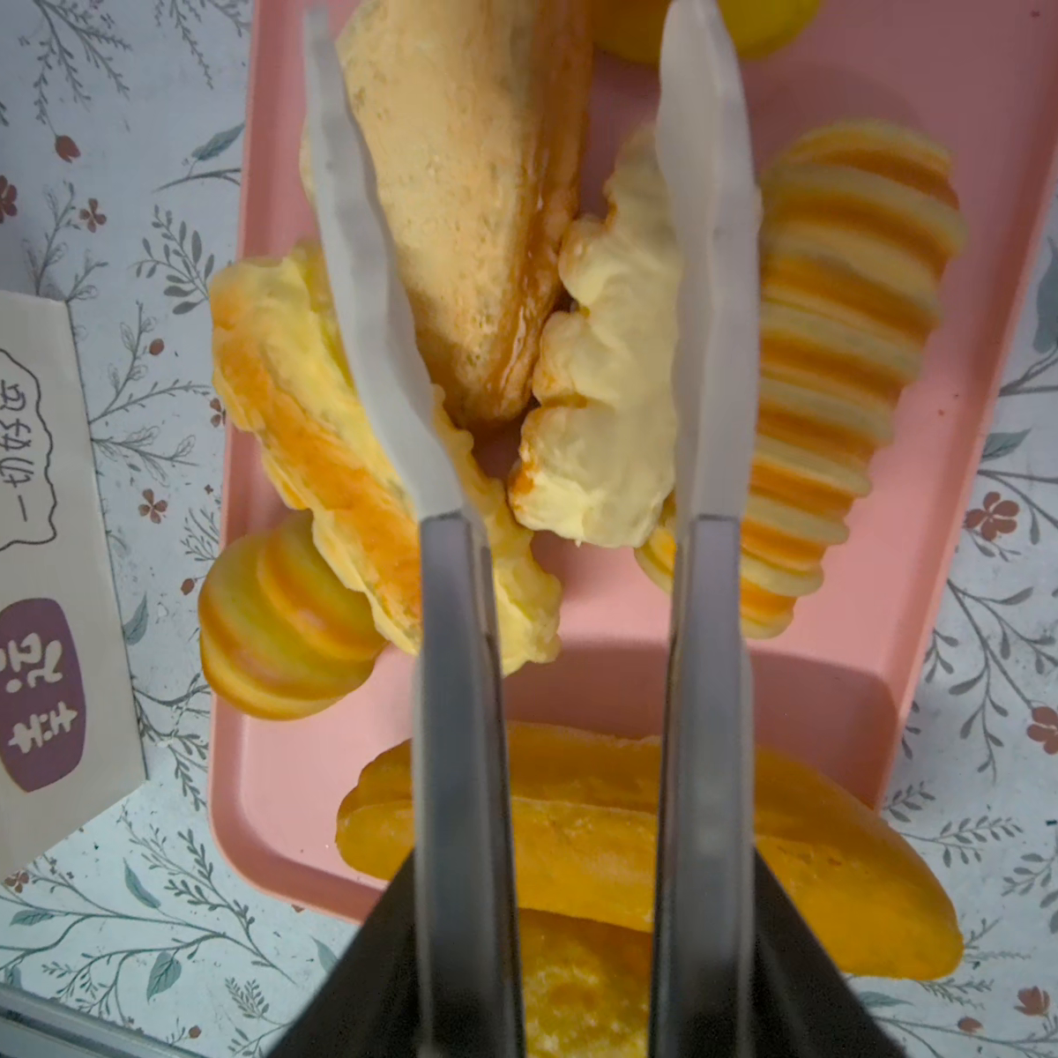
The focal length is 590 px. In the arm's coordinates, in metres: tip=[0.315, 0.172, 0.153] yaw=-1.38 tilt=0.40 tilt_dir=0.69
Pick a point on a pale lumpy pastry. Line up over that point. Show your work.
Pale lumpy pastry: pixel (607, 412)
Where the gripper would land: (579, 852)
Error right in the image ≈ -0.008 m, ignoring height (the point only appears right of the landing spot because of the viewpoint)
Error up in the image ≈ 0.068 m
Image right, in the arm's axes = (cos(yaw), sin(yaw)) = (cos(-1.38), sin(-1.38)) = (0.190, -0.982)
Image up, in the arm's axes = (-sin(yaw), cos(yaw)) = (0.982, 0.190)
Move = error right * image right + error up * image up = -0.008 * (0.190, -0.982) + 0.068 * (0.982, 0.190) = (0.065, 0.021) m
Target = tip + move = (0.315, 0.172) + (0.065, 0.021) = (0.380, 0.193) m
Distance to move = sqrt(0.065^2 + 0.021^2) = 0.068 m
Lined up before the move (within 0.02 m)? 0.068 >= 0.02, so no
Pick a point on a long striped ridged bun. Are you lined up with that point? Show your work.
Long striped ridged bun: pixel (844, 364)
Where the gripper would land: (579, 852)
Error right in the image ≈ 0.056 m
Error up in the image ≈ 0.081 m
Image right, in the arm's axes = (cos(yaw), sin(yaw)) = (cos(-1.38), sin(-1.38)) = (0.190, -0.982)
Image up, in the arm's axes = (-sin(yaw), cos(yaw)) = (0.982, 0.190)
Move = error right * image right + error up * image up = 0.056 * (0.190, -0.982) + 0.081 * (0.982, 0.190) = (0.090, -0.040) m
Target = tip + move = (0.315, 0.172) + (0.090, -0.040) = (0.405, 0.132) m
Distance to move = sqrt(0.090^2 + (-0.040)^2) = 0.098 m
Lined up (within 0.02 m)? 0.098 >= 0.02, so no
